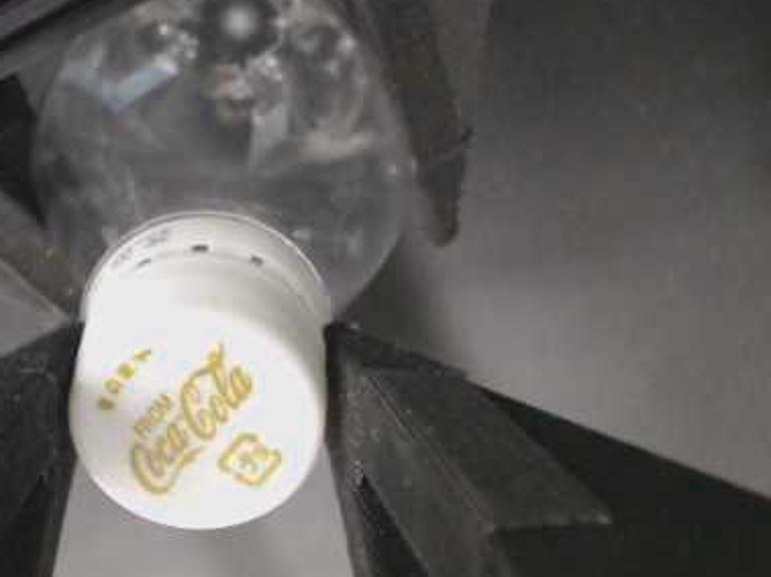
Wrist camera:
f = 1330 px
**Question:** Would the white bottle cap at <196, 402> make it through a 16 mm-wide passage? Answer yes or no.
**Answer:** no

**Question:** How big is the white bottle cap at <196, 402> along its longest side? Use a full sentence.
**Answer:** The maximum extent of the white bottle cap at <196, 402> is roughly 39 mm.

**Question:** So how far away from us is the white bottle cap at <196, 402> in this picture? Use a full sentence.
**Answer:** The z-distance from the camera to the white bottle cap at <196, 402> is 150 mm.

